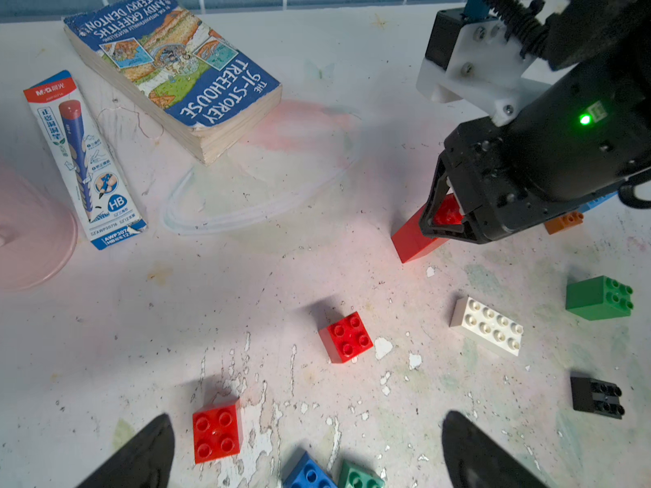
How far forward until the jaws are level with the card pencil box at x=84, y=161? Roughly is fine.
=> Something like 22 cm.
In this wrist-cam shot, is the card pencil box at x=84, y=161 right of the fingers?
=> No
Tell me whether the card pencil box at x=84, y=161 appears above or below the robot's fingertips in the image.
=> The card pencil box at x=84, y=161 appears above the robot's fingertips in the image.
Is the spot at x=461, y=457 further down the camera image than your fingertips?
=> Yes.
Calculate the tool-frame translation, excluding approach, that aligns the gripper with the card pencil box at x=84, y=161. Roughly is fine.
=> The gripper should go 22 cm left and 5 cm up.
